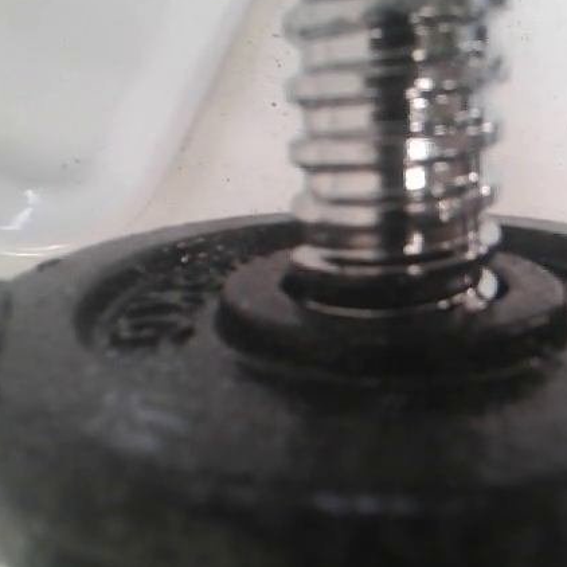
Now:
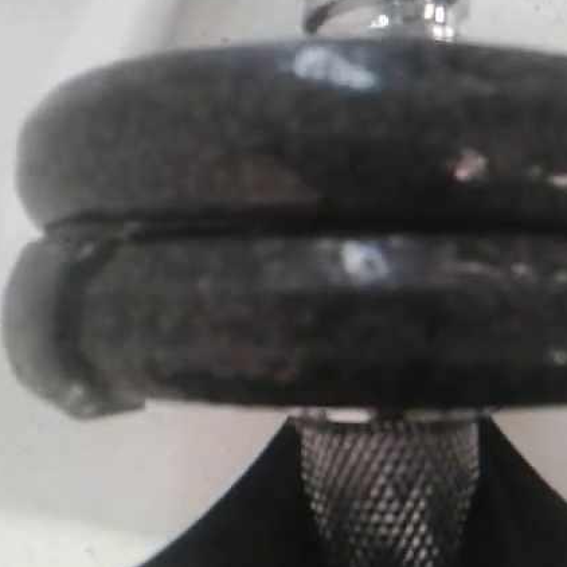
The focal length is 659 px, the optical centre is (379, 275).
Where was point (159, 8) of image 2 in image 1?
[224, 26]
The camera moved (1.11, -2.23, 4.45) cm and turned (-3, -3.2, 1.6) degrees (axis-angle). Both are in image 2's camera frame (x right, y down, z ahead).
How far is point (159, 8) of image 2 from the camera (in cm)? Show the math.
Same point in image 1: (224, 26)
Lens distortion: small
Corrected for the turn = (224, 26) rotated by (3, 3.2, -1.6) degrees = (252, -7)
Disparity in x = 252 - 159 = 93 px
Pixels from centre = 252 - 379 = -127 px
Depth = (focal length × move right - pixels from centre × move ahead) / disparity = (659 × 1.11 - (-127) × 4.45) / 93 = (731.49 - (-565.15)) / 93 = 1296.64 / 93 = 13.9 cm
